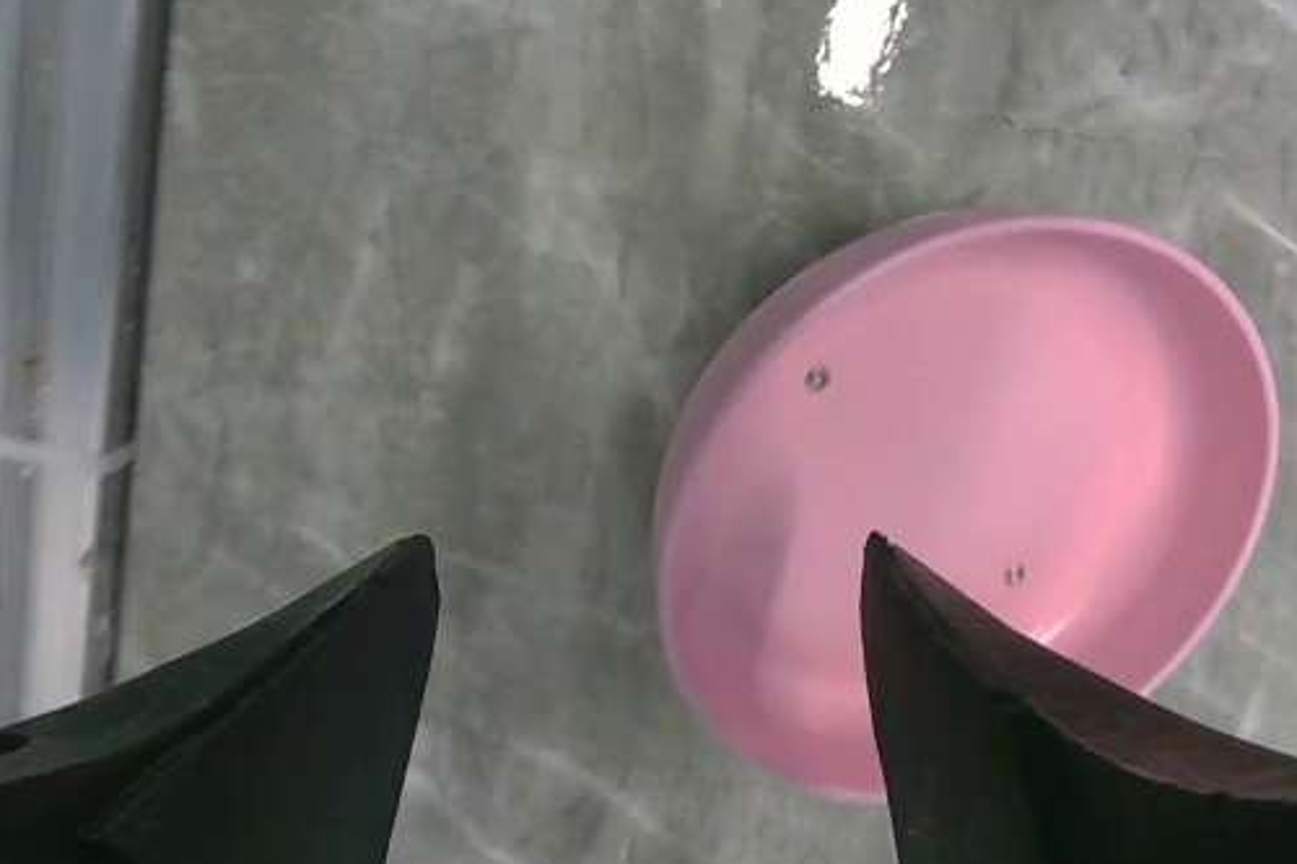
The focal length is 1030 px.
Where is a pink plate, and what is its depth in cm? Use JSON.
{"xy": [1031, 398], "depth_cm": 18.7}
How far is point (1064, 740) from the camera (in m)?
0.077
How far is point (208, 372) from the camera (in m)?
0.189
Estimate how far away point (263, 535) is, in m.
0.200
